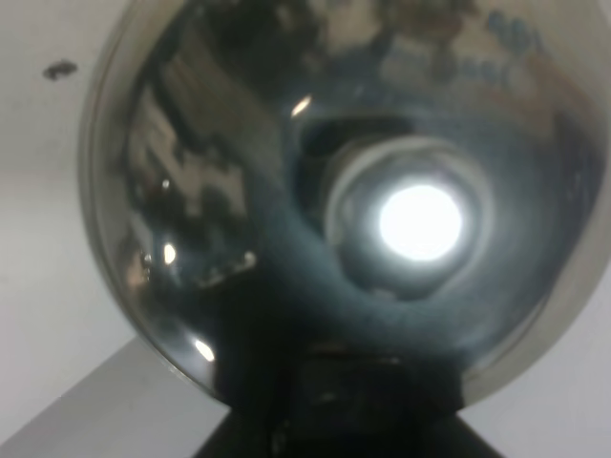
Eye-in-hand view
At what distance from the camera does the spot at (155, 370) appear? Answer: ~43.1 cm.
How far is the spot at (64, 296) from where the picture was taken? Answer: ~31.8 cm.
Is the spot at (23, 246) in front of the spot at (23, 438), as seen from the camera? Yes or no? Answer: Yes.
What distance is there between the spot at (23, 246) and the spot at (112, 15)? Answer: ~12.3 cm.
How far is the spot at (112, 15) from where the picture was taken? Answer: ~19.3 cm.
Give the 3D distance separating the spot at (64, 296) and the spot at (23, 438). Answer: ~19.1 cm.
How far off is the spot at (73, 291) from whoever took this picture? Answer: ~31.9 cm.
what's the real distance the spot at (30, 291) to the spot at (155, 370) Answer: ~15.7 cm.
